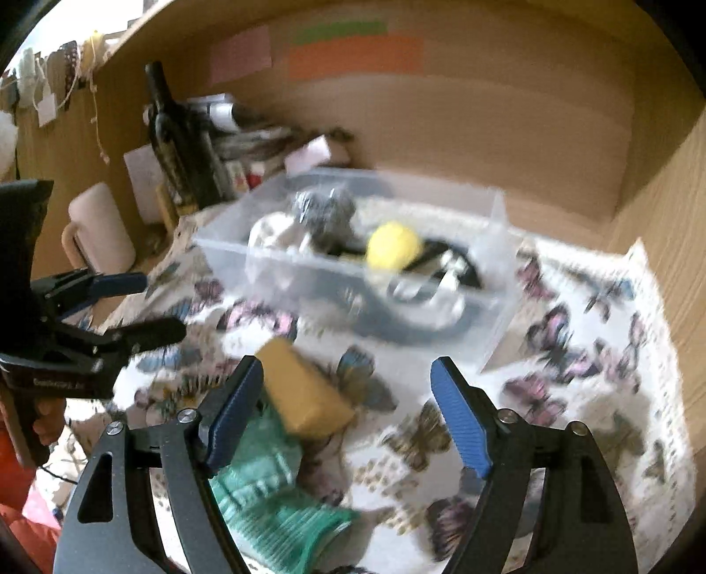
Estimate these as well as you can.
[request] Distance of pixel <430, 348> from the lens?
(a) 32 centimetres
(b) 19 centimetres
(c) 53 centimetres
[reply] (b)
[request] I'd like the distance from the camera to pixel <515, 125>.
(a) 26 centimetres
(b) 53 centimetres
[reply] (a)
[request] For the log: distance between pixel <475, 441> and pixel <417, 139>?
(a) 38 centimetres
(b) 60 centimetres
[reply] (a)
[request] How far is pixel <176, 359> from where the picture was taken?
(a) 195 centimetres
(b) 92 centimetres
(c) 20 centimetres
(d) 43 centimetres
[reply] (c)
